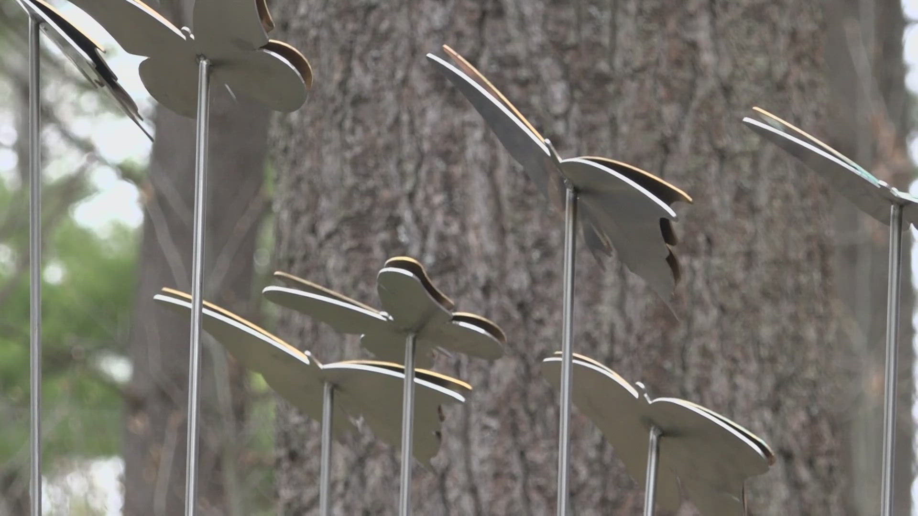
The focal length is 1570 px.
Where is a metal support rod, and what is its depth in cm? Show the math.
Position in the image: (408, 427)
Endpoints: (404, 515), (411, 333)
Size in pixels = sqrt((411 - 404)**2 + (515 - 333)**2) = 182 px
Actual size ~ 15.4 cm
Distance from the camera = focal length * actual size / size in pixels = 1570 * 15.4 / 182 = 132.8 cm
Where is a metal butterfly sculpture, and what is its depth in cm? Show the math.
Position in the image: (345, 376)
Endpoints: (155, 296), (439, 423)
Size in pixels = sqrt((439 - 155)**2 + (423 - 296)**2) = 311 px
Actual size ~ 28.2 cm
Distance from the camera = focal length * actual size / size in pixels = 1570 * 28.2 / 311 = 142.4 cm
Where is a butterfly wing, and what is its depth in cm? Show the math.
Position in the image: (264, 357)
Endpoints: (163, 289), (353, 425)
Size in pixels = sqrt((353 - 163)**2 + (425 - 289)**2) = 234 px
Actual size ~ 21.1 cm
Distance from the camera = focal length * actual size / size in pixels = 1570 * 21.1 / 234 = 141.6 cm
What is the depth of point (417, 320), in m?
1.33
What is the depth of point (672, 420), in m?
1.29
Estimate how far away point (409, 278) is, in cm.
127.7
